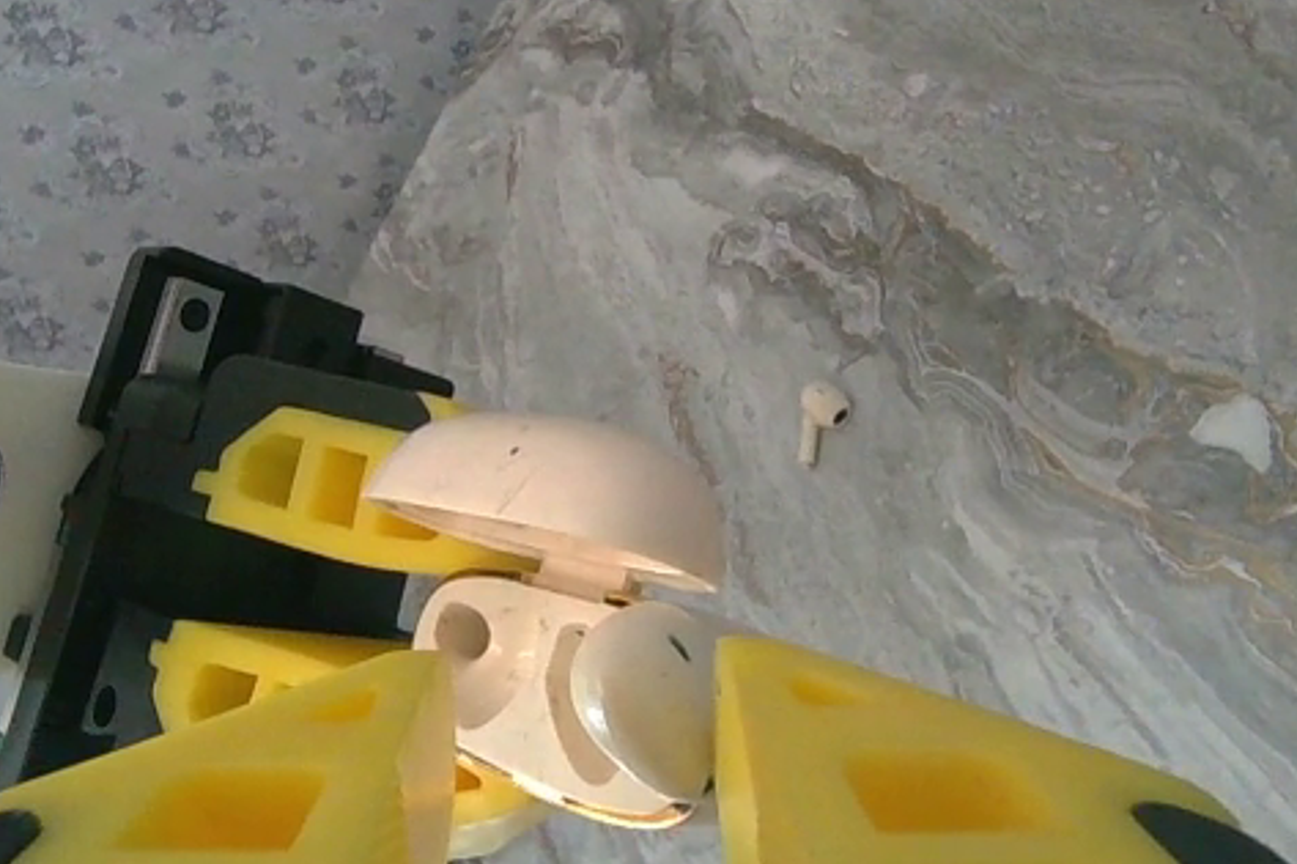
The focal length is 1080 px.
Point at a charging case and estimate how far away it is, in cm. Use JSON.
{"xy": [618, 698], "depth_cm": 10.3}
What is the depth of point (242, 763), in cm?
7.1
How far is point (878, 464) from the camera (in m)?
0.369
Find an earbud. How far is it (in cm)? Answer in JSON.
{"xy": [826, 410], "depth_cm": 38.8}
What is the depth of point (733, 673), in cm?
8.4
